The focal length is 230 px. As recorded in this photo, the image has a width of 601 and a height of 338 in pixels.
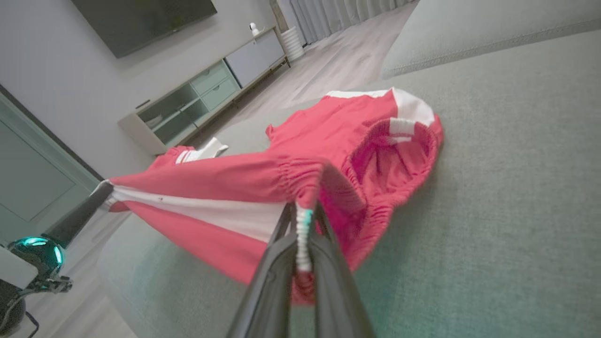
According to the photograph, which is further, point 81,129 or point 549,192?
point 81,129

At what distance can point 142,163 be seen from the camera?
201.8 centimetres

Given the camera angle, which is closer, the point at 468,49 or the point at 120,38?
the point at 468,49

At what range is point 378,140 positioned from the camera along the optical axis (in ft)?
0.65

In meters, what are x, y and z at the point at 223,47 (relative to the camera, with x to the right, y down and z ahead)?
(-0.860, -1.575, 2.550)

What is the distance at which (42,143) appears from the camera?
1619 mm

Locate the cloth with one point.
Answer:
(328,136)

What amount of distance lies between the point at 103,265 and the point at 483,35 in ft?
2.66

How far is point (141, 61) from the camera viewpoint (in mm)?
1972

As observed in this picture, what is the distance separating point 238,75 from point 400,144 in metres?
2.50

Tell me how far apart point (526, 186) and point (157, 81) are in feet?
8.54

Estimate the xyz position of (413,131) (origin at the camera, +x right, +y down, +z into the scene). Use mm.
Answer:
(92, -46, 188)

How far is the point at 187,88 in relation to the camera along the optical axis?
6.594 ft

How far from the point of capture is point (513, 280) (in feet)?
0.38

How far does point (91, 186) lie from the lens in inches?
72.18

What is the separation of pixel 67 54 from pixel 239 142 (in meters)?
2.16

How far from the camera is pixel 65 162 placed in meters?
1.71
